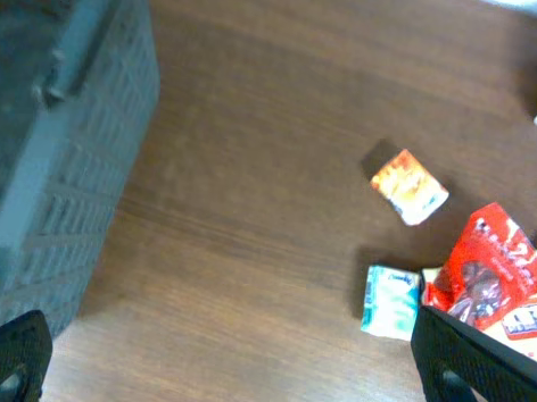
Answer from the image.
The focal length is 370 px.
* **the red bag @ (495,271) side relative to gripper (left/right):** Right.
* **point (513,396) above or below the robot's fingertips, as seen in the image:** Below.
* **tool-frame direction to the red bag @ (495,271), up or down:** Down.
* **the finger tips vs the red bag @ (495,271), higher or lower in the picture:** Lower.
